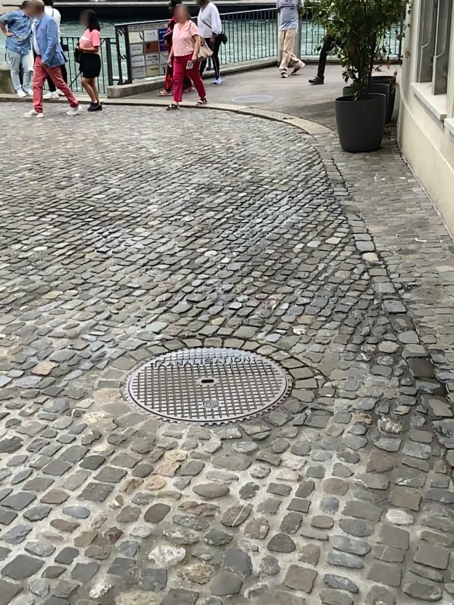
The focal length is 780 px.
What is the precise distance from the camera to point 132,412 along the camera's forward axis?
3.14 metres

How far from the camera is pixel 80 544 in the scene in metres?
2.37

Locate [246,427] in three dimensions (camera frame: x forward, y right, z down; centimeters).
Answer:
(303, 7, 48)

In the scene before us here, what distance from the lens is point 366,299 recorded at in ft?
13.7

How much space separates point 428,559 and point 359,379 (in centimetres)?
114

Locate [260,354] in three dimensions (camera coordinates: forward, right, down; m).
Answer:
(3.63, 0.16, 0.24)

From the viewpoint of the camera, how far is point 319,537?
2.40 metres

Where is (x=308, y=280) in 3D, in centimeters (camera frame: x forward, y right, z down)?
(446, 46, -12)

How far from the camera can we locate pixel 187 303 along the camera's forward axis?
4.20 m

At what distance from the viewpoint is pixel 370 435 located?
296cm

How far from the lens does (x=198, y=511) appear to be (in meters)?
2.52

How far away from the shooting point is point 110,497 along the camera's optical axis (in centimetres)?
259

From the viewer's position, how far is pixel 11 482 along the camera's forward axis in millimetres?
2673
